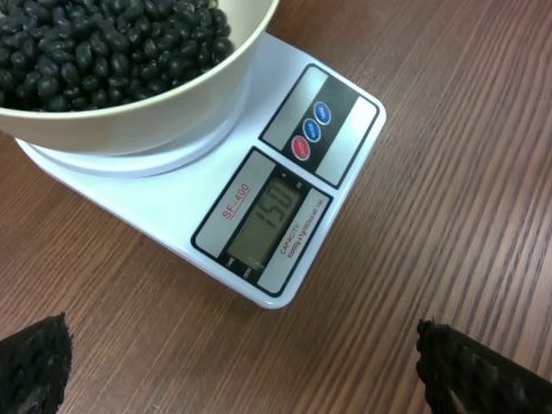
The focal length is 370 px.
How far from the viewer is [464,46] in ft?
0.978

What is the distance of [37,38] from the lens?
0.181 meters

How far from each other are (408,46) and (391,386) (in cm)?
23.9

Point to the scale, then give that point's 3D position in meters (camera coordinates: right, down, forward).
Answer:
(296,219), at (0.011, 0.007, 0.212)

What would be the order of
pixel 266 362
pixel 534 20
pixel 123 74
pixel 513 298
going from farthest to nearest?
pixel 534 20 > pixel 513 298 > pixel 266 362 > pixel 123 74

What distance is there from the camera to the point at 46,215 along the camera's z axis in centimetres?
20.9

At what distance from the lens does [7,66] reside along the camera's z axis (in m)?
0.175

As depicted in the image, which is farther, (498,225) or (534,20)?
(534,20)

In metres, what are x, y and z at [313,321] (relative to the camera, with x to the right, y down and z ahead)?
(0.021, 0.065, 0.213)

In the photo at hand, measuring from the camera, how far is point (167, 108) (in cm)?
13.5

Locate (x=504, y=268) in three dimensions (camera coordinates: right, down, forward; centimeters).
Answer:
(14.3, 3.9, 24.2)

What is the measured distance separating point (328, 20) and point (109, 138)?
0.706ft

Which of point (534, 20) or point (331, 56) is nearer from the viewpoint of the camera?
point (331, 56)

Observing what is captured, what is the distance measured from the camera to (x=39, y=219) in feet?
0.682

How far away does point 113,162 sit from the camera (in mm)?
192

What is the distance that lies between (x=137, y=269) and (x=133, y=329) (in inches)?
1.28

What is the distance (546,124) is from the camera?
0.285 meters

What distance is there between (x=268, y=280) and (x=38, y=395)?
0.129 m
